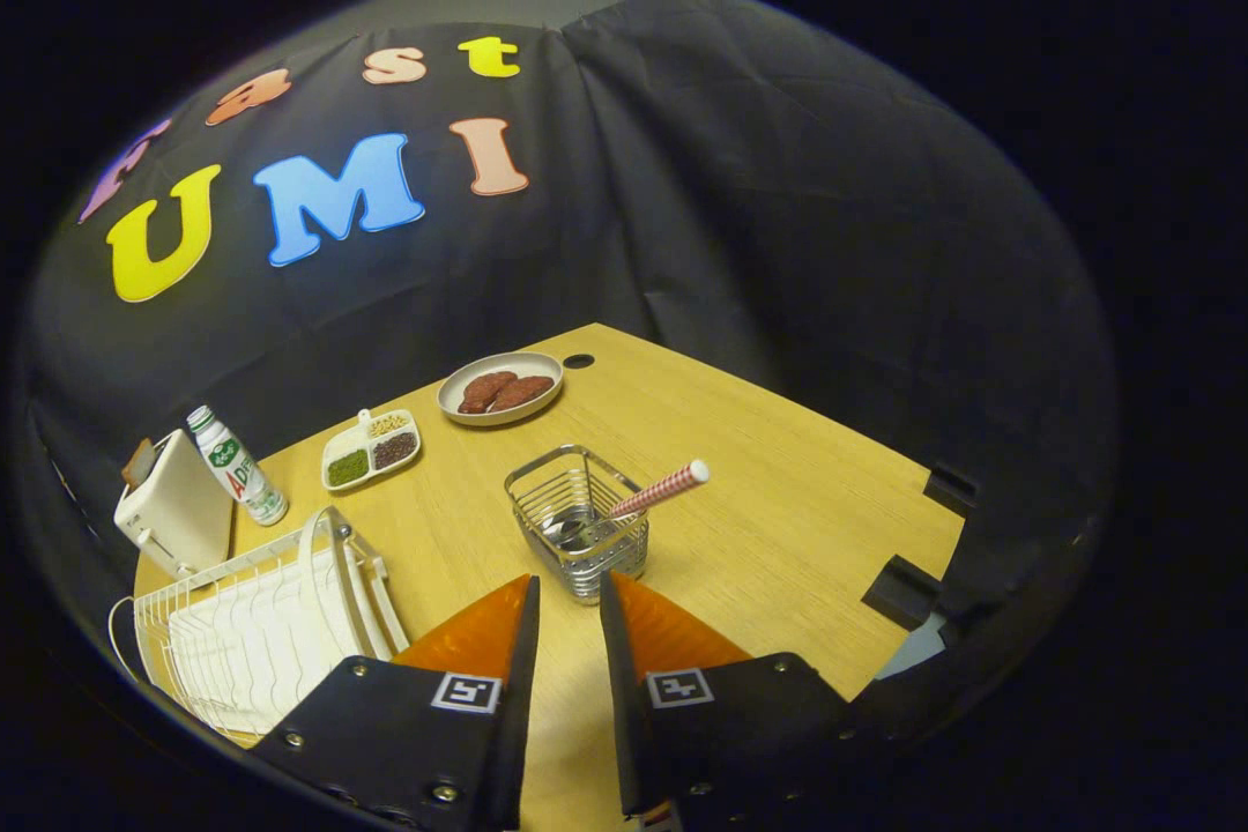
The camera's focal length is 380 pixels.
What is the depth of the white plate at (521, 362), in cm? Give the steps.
True size ≈ 18.4 cm
Edges: (438, 401), (562, 377)
Size in the image = √((562 − 438)² + (401 − 377)²) = 126 px
Depth = focal length × true size / size in the image = 380 × 18.4 / 126 = 55.5 cm
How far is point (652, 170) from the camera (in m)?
0.748
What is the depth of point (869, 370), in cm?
59.3
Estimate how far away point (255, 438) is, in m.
0.589
